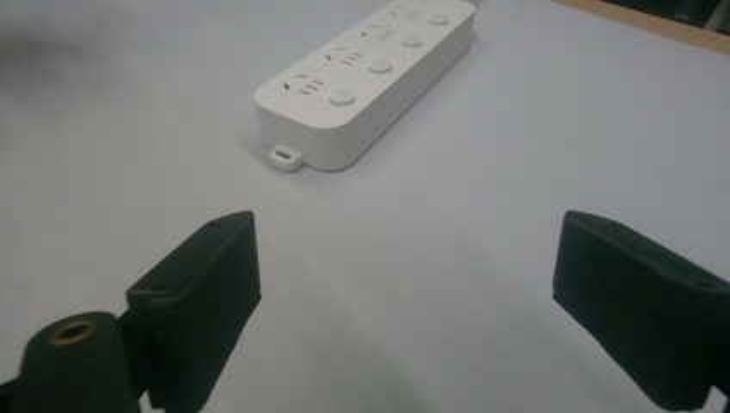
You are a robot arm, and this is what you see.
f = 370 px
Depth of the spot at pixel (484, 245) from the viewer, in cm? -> 18.3 centimeters
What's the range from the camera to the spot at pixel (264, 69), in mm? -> 298 millimeters
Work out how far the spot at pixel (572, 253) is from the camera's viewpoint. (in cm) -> 9.0 centimeters
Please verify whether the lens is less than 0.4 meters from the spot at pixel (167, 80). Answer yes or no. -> Yes
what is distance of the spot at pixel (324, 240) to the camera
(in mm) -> 187 millimeters
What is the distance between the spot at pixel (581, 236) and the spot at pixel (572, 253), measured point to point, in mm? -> 5 millimeters
